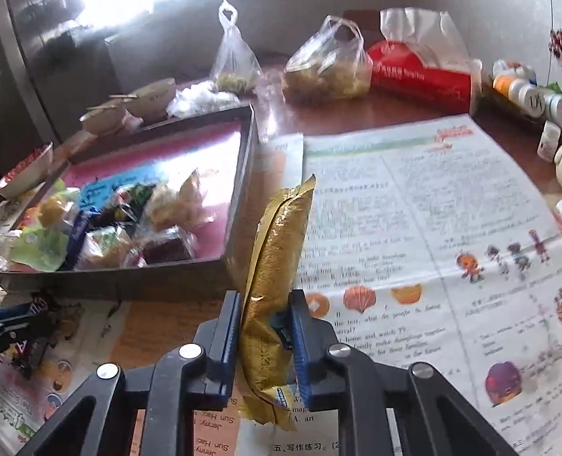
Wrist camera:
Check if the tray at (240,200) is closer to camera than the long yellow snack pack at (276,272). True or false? False
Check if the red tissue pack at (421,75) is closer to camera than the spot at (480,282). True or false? False
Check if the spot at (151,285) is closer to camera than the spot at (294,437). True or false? False
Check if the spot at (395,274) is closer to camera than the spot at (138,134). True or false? True
